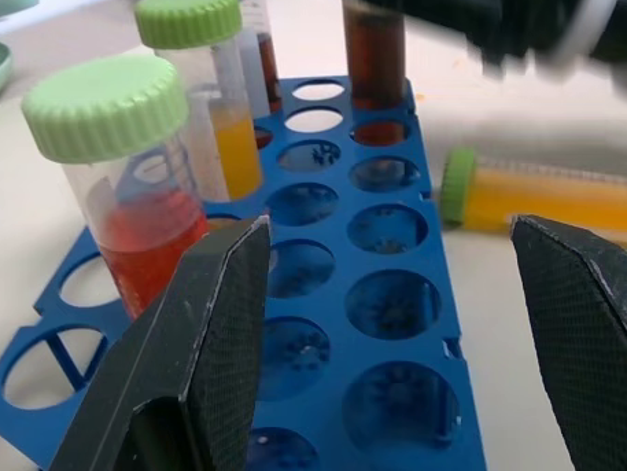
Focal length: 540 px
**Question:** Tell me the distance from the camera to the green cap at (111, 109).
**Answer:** 11.0 cm.

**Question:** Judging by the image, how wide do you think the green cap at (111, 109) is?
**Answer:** 3.3 cm.

